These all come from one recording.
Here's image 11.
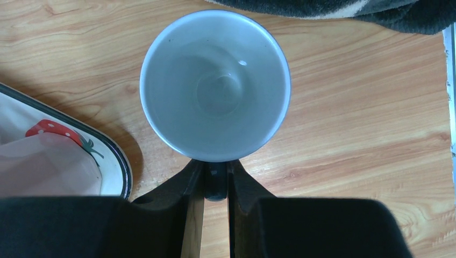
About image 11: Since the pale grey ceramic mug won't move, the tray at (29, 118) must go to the right in the image to meet it.
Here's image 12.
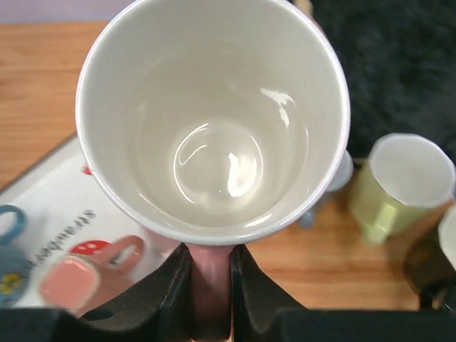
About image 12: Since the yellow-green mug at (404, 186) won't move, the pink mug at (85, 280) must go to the right in the image to meet it.
